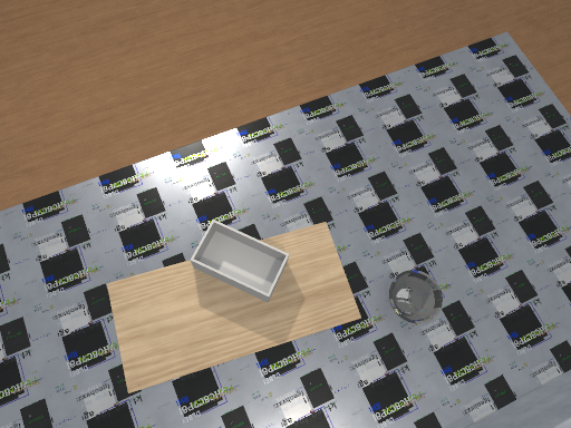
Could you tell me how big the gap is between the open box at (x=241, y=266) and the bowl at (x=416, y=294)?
roughly 7.7 in
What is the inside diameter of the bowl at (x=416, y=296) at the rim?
roughly 3.5 in
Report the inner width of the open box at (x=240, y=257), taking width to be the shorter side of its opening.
roughly 3.1 in
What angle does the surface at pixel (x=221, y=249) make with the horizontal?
roughly 0°
